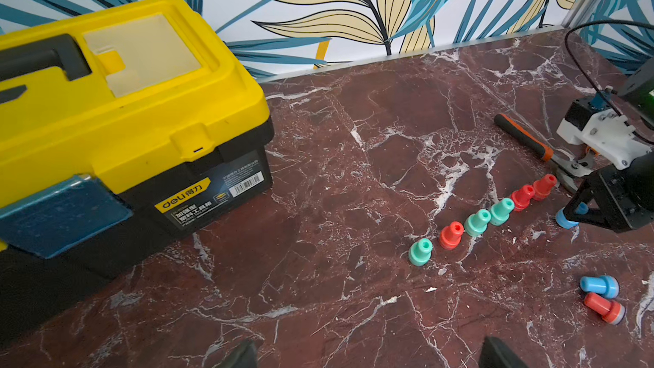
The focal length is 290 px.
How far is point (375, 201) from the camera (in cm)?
40.8
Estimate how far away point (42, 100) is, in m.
0.21
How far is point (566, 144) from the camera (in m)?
0.51
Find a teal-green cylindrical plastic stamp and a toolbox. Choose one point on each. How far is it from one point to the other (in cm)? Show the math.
Teal-green cylindrical plastic stamp: pixel (478, 219), depth ≈ 37.3 cm
Toolbox: pixel (117, 121), depth ≈ 21.3 cm
Difference across the image ≈ 34.2 cm
Depth difference = 37.3 - 21.3 = 16.0 cm
Distance = √(difference across the image² + depth difference²) = √(34.2² + 16.0²) = 37.8 cm
